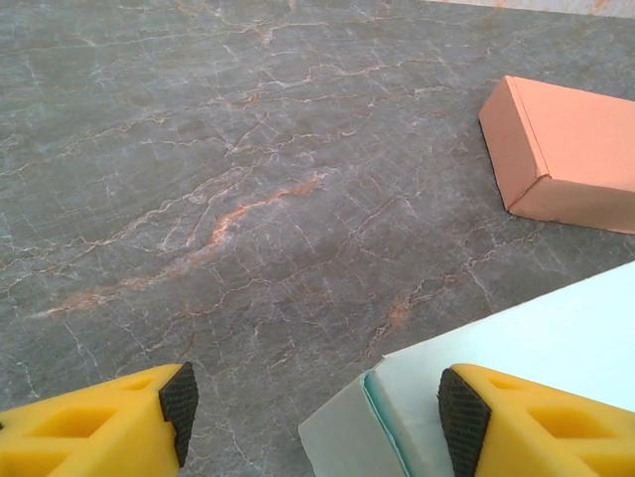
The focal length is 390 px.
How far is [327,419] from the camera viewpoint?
0.466ft

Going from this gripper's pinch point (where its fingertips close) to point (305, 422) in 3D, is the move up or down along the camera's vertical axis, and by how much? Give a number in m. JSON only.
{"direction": "down", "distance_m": 0.045}

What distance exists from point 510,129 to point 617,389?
0.222 meters

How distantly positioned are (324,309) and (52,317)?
135 millimetres

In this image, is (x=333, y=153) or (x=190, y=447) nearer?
(x=190, y=447)

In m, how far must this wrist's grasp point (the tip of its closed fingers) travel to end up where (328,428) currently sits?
0.061

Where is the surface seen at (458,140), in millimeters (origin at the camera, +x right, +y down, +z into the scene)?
(118, -80, 314)

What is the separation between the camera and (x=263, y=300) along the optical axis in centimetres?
21.1

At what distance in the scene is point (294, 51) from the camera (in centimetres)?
33.3

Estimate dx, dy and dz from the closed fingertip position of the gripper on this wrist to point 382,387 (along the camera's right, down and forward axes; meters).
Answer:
(0.017, 0.005, 0.010)

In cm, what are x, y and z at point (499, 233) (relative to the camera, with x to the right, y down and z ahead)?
(13.0, -0.4, 27.1)

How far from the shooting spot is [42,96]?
25.4 centimetres

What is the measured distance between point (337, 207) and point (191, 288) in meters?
0.105

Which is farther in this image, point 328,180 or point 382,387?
point 328,180

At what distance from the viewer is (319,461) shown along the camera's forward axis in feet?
0.530

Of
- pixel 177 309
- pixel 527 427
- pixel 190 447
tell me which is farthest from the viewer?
pixel 177 309

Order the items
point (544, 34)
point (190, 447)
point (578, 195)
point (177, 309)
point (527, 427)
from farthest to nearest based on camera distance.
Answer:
point (544, 34)
point (578, 195)
point (177, 309)
point (190, 447)
point (527, 427)

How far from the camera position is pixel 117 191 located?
22.9 cm

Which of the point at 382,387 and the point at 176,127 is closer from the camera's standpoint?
the point at 382,387

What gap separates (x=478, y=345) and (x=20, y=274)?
0.211 metres

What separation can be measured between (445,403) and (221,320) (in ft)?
0.446

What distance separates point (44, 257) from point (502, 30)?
1.584ft

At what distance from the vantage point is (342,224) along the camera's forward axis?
24.8 centimetres

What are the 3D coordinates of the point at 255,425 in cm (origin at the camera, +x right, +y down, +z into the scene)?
(-2.6, 8.6, 17.9)

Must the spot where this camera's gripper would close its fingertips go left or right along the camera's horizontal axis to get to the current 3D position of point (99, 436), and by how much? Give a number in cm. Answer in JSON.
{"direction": "left", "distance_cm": 3.4}

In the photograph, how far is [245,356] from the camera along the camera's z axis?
19.4 centimetres

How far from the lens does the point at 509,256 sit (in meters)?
0.261
